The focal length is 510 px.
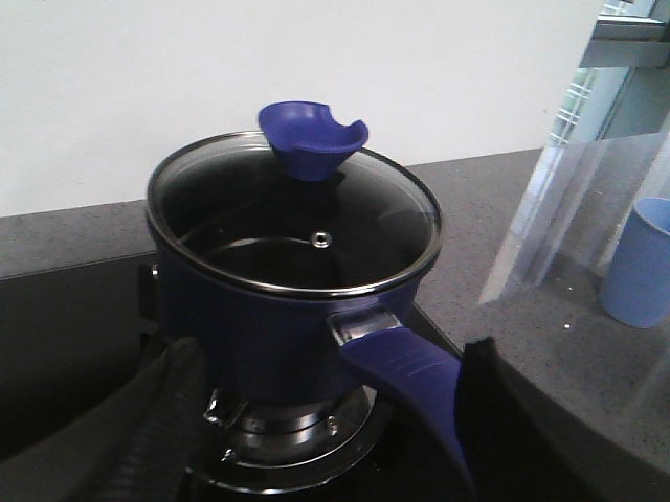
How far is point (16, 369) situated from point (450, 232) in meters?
0.413

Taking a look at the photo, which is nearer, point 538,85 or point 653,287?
point 653,287

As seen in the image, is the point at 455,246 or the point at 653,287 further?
the point at 455,246

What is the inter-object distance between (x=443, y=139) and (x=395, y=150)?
0.084 m

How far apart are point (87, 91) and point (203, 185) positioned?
0.236m

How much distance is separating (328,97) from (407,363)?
1.424 feet

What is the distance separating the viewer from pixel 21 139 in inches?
17.68

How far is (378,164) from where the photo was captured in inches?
13.19

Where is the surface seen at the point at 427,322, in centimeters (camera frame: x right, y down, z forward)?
(7.8, 7.8, 43.7)

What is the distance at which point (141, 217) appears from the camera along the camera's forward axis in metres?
0.503

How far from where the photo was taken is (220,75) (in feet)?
1.670

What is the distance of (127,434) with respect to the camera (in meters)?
0.073

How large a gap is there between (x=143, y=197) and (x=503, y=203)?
0.415 metres

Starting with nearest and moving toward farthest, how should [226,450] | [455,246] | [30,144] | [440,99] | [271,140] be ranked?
[271,140] → [226,450] → [30,144] → [455,246] → [440,99]

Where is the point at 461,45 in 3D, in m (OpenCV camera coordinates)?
(0.156, -0.231, 0.647)

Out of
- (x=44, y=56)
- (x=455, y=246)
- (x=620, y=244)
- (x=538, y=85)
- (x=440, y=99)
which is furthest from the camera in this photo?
(x=538, y=85)

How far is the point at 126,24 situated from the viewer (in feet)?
1.457

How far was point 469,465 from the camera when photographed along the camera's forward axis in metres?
0.098

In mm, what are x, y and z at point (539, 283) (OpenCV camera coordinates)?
(200, 53, 510)

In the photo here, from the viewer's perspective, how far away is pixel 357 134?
10.92 inches

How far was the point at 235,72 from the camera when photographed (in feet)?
1.688

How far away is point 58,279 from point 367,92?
1.254 feet

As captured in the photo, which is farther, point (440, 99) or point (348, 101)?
point (440, 99)
